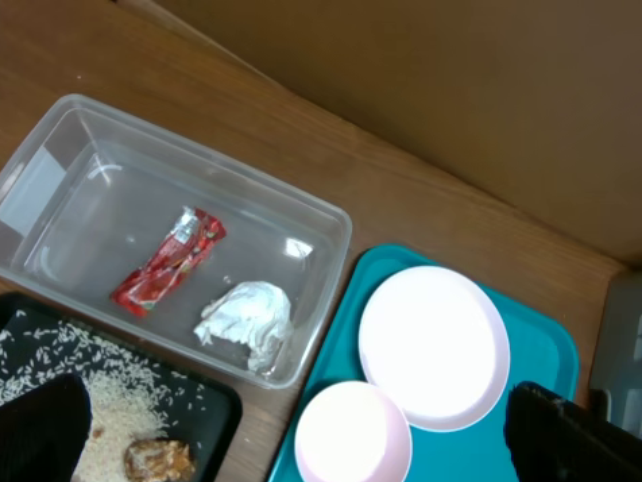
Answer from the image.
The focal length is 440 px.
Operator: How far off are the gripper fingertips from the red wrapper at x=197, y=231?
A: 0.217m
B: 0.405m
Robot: B
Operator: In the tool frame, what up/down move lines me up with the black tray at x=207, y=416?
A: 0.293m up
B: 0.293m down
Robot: B
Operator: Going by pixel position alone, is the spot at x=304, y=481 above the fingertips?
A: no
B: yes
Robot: A
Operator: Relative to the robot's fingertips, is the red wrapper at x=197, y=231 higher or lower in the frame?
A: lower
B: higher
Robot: B
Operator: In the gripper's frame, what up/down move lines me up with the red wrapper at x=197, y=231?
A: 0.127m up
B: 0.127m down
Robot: B
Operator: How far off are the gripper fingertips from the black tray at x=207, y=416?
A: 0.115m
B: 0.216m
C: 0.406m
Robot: C
